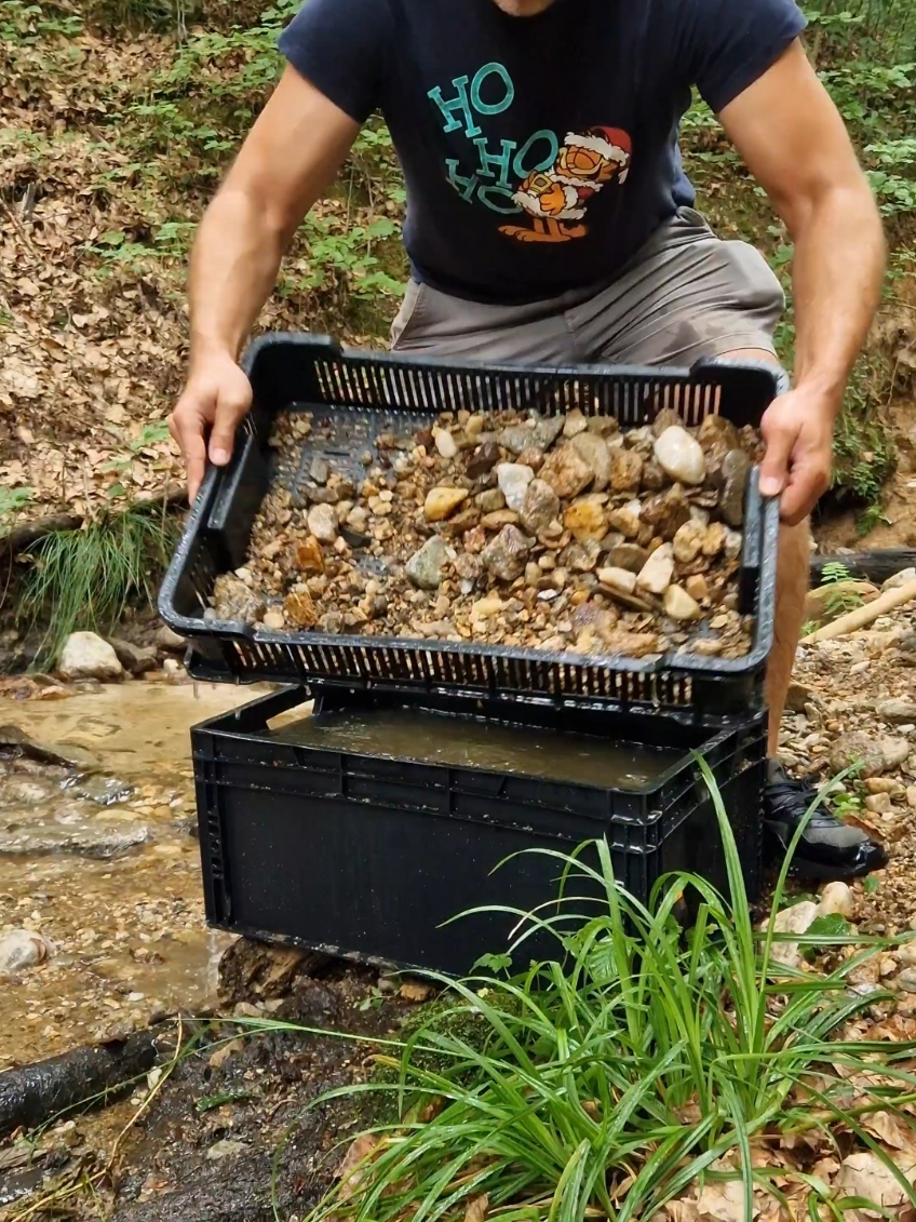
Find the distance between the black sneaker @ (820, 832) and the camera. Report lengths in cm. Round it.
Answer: The camera is 175 centimeters from the black sneaker @ (820, 832).
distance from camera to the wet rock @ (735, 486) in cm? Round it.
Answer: It's roughly 170 centimeters from the lens.
